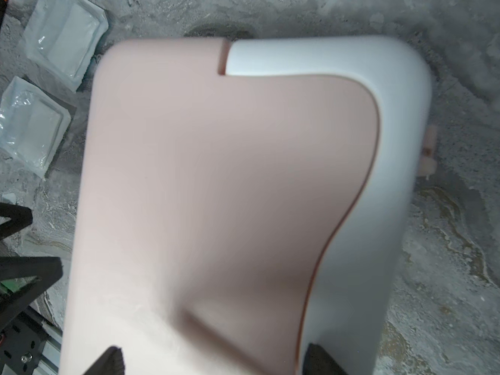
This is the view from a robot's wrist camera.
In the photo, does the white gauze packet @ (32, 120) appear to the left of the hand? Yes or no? yes
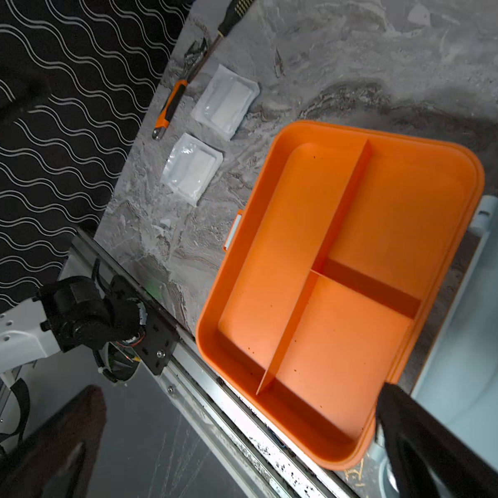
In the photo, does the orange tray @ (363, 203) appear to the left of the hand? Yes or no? no
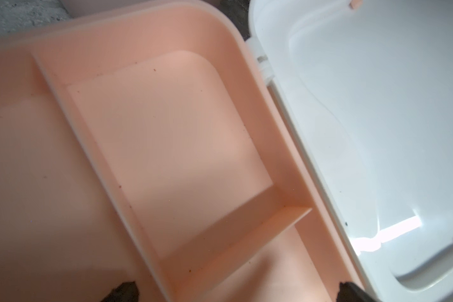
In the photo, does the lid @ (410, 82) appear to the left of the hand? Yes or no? no
